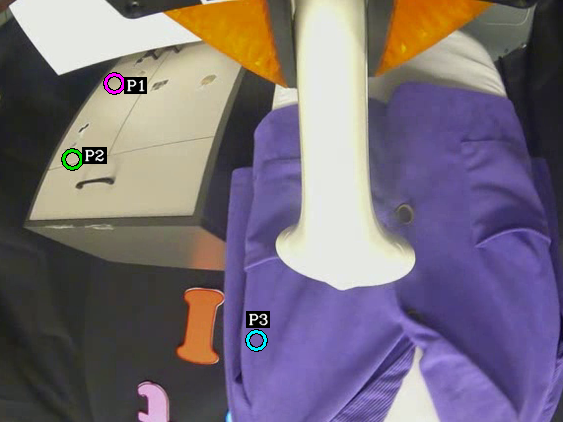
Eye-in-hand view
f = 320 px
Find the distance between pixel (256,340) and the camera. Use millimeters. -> 356
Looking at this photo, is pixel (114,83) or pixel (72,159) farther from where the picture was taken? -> pixel (114,83)
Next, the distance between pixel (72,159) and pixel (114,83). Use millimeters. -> 291
